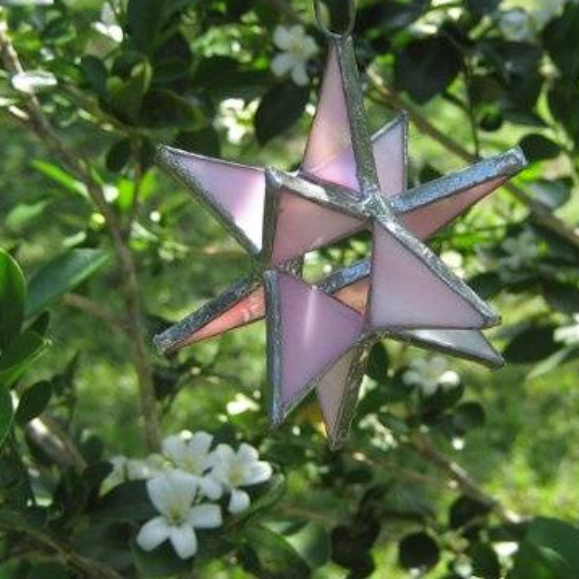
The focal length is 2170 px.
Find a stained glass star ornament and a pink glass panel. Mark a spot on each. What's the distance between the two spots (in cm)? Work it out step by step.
Stained glass star ornament: at (329, 217), depth: about 58.6 cm
Pink glass panel: at (330, 135), depth: about 61.8 cm
Gap in the image plane: about 2.4 cm
Depth gap = 61.8 - 58.6 = 3.2 cm
Straight-line distance = sqrt(gap in the image plane^2 + depth gap^2) = sqrt(2.4^2 + 3.2^2) = 4.0 cm
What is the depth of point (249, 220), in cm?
60.5
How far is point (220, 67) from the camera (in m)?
0.83
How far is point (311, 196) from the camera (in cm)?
57.3
